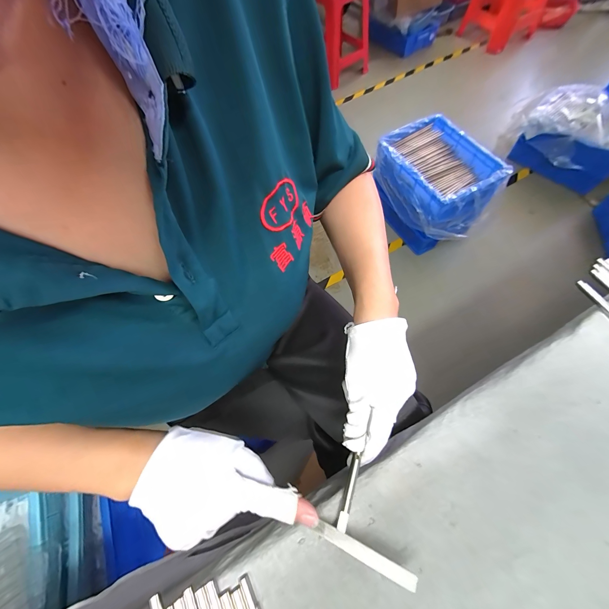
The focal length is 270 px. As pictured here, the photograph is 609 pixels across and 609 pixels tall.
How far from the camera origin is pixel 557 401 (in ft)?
0.820

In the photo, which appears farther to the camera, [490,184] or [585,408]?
[490,184]

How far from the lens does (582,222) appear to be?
1.128 meters

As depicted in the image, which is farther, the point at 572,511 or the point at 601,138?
the point at 601,138

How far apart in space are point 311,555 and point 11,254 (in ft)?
0.907

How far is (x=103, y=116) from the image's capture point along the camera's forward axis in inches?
5.21

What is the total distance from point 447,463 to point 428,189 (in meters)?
0.947

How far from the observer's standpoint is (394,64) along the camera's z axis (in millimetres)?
1710

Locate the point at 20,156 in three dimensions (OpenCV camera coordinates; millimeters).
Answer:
(-124, -65, 120)

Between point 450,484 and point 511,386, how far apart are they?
110 mm

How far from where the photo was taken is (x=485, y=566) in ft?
0.676

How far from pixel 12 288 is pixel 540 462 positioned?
372 millimetres

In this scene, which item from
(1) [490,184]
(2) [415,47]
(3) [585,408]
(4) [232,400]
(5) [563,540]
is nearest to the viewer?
(5) [563,540]

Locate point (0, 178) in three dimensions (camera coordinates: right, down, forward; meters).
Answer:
(-0.132, -0.055, 0.119)

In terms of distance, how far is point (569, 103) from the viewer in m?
1.077

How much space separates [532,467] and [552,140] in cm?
146.9

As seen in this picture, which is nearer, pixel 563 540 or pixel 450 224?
pixel 563 540

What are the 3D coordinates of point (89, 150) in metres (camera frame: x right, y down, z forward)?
(-0.104, -0.075, 0.133)

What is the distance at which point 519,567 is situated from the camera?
0.671ft

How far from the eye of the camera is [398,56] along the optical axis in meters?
1.672

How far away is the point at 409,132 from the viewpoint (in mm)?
1062

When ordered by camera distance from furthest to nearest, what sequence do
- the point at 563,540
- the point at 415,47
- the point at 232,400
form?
1. the point at 415,47
2. the point at 232,400
3. the point at 563,540

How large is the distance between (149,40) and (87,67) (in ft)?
0.107
